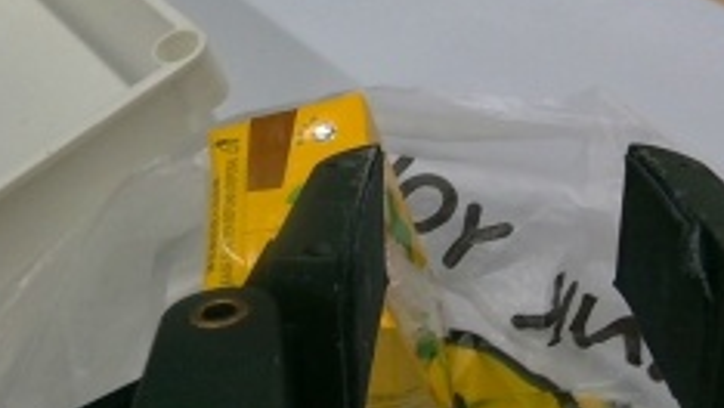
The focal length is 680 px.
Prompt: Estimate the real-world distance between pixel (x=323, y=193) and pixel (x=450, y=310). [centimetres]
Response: Around 15.8 cm, point to point.

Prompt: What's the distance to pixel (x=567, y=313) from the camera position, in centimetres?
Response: Approximately 22.8 cm.

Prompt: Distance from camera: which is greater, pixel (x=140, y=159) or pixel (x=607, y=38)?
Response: It would be pixel (x=607, y=38).

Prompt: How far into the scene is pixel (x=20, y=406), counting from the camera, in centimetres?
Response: 23.5 cm, roughly.

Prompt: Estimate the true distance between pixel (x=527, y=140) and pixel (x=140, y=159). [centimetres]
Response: It's about 13.5 cm.

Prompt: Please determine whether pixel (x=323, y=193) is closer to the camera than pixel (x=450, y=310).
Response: yes

